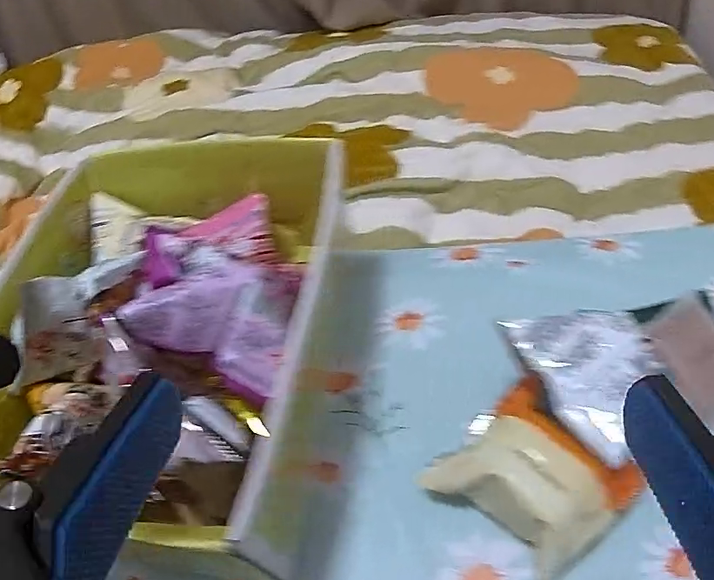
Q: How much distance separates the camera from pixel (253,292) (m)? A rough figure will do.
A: Close to 0.32m.
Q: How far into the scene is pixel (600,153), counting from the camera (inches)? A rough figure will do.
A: Looks like 31in.
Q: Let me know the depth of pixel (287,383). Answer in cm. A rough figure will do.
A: Roughly 27cm.
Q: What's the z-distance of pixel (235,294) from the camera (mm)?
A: 320mm, roughly.
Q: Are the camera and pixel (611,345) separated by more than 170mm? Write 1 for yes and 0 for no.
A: 1
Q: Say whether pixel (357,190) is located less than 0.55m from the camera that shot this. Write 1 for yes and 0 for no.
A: 0
